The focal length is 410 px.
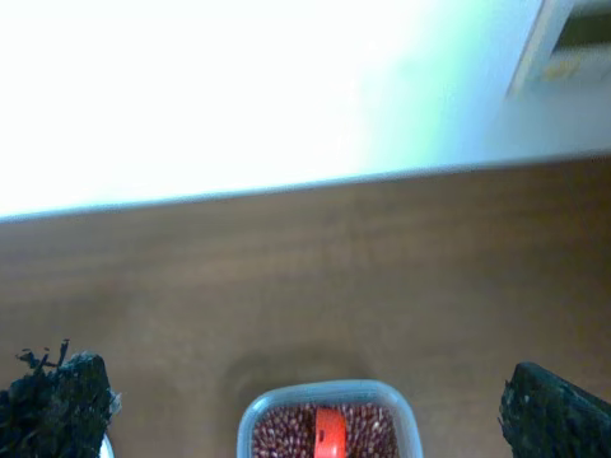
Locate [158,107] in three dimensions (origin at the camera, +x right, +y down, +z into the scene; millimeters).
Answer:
(-177, -147, 501)

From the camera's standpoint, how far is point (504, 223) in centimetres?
56.8

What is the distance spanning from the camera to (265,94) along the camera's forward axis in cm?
49.9

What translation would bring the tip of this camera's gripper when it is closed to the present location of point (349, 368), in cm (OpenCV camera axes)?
(4.9, 12.4, 37.4)

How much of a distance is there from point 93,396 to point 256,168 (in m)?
0.529

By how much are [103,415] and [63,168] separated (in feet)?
1.866

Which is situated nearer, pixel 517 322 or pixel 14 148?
pixel 517 322

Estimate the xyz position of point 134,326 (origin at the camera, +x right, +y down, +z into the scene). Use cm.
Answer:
(-21.3, 12.1, 51.7)

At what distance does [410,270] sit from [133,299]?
1.189 feet

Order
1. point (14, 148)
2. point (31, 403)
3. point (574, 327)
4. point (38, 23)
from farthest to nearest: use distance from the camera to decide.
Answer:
point (14, 148) > point (574, 327) > point (38, 23) > point (31, 403)

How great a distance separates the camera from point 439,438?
422 millimetres

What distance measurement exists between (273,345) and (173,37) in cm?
35.7

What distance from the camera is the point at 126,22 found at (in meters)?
0.413

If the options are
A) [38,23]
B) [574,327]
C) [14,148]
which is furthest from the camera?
[14,148]

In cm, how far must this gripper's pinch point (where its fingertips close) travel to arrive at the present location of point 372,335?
41.2

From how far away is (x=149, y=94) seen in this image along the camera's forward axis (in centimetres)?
48.5

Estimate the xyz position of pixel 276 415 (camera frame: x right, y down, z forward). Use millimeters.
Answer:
(-27, 178, 395)

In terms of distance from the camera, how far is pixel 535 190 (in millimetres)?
596

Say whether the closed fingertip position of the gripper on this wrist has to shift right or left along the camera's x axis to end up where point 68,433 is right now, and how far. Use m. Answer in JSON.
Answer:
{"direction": "left", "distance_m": 0.048}

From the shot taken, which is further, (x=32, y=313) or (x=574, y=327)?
(x=32, y=313)

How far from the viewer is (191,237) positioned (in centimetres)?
58.9

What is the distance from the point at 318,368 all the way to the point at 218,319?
0.454 ft

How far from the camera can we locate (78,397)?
82mm

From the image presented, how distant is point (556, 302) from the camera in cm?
49.8

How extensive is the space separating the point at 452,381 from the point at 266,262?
0.268 metres

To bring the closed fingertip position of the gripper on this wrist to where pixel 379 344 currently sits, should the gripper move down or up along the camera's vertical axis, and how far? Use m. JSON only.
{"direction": "down", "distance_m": 0.100}

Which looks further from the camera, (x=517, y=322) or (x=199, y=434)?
(x=517, y=322)
